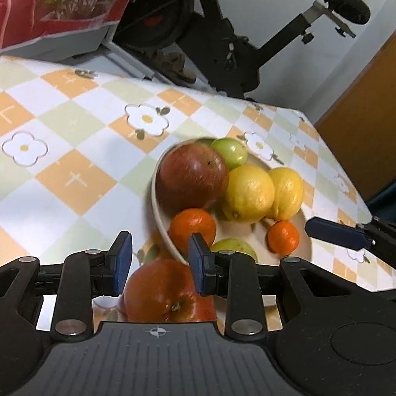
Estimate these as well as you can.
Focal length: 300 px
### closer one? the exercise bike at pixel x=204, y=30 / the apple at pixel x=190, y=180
The apple.

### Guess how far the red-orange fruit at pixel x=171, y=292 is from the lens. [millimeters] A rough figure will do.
169 millimeters.

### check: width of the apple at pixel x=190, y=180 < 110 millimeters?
Yep.

